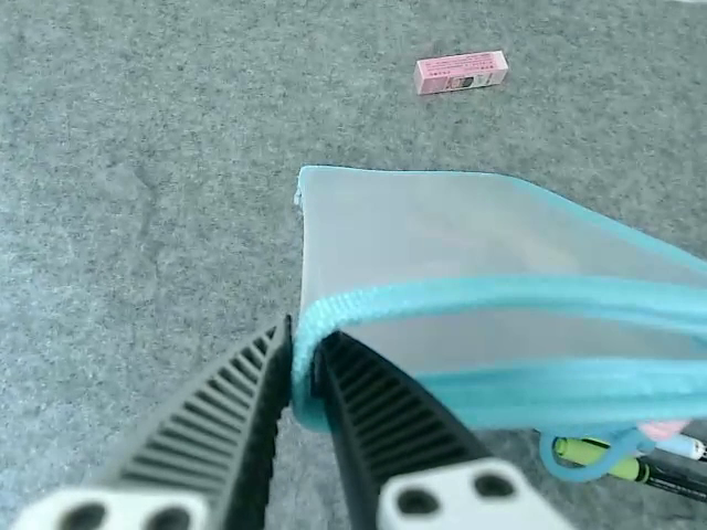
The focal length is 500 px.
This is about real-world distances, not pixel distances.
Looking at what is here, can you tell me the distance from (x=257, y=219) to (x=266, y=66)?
100 millimetres

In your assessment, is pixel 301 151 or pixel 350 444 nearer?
pixel 350 444

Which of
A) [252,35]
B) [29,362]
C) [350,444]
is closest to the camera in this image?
[350,444]

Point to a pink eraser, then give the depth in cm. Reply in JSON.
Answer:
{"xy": [461, 74], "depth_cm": 30.6}

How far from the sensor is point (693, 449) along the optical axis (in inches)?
9.63

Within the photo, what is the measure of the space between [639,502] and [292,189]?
241 mm

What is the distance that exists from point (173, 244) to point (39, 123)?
0.113 m

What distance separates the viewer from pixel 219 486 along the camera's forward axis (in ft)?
0.253

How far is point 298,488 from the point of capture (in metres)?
0.246

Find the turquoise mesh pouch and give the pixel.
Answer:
(465, 239)

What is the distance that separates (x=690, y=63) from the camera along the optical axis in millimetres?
317

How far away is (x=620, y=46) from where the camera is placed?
0.321 metres

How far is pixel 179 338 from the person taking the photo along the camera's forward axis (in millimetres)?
261

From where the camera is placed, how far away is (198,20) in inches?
12.47

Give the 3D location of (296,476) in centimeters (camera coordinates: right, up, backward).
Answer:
(-2.8, -10.3, -24.8)

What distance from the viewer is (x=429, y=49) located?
31.7cm

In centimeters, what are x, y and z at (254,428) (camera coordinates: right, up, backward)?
(-1.7, -2.9, -8.9)

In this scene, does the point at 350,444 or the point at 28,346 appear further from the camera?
the point at 28,346

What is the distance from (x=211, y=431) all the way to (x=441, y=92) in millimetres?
272
